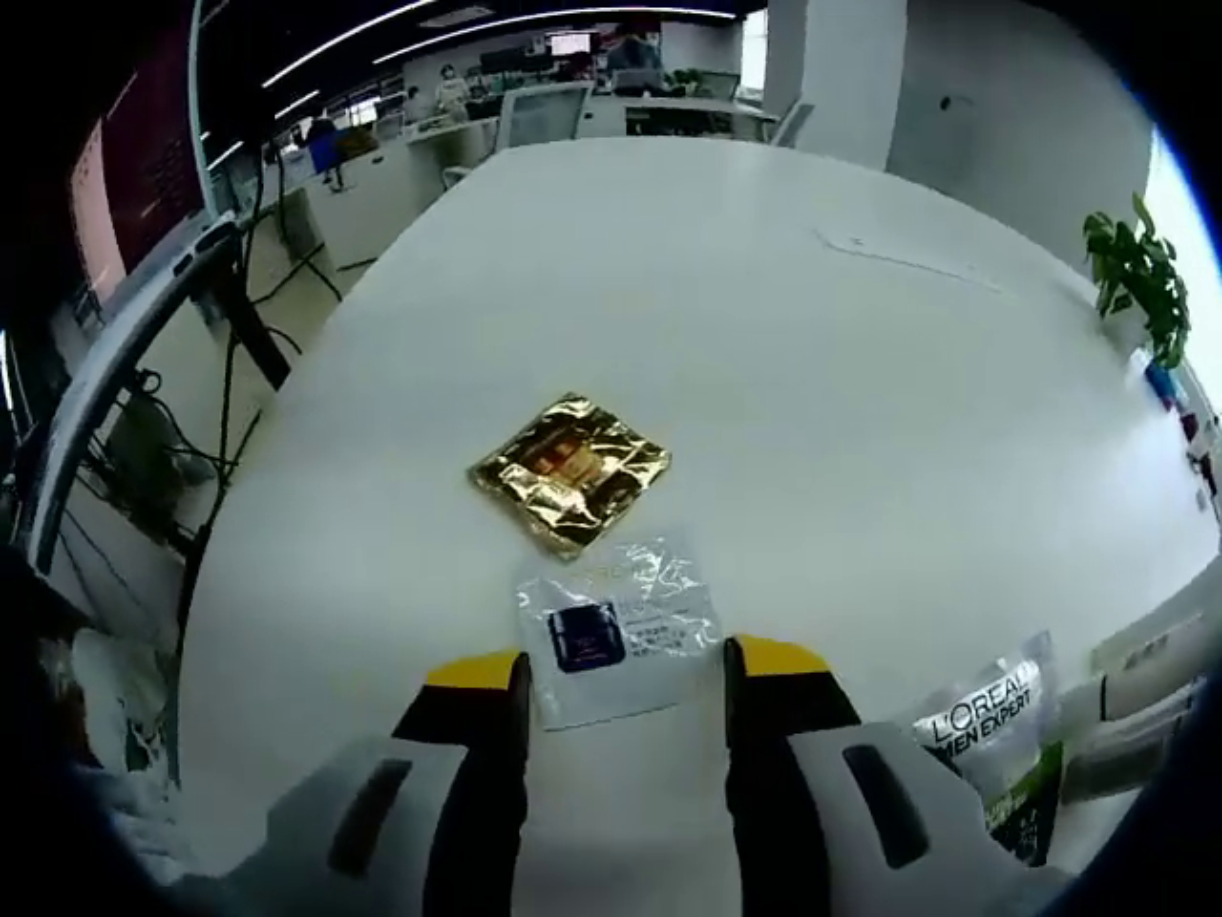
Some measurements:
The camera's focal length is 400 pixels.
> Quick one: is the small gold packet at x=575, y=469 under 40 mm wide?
no
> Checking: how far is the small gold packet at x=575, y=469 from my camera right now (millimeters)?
165 mm
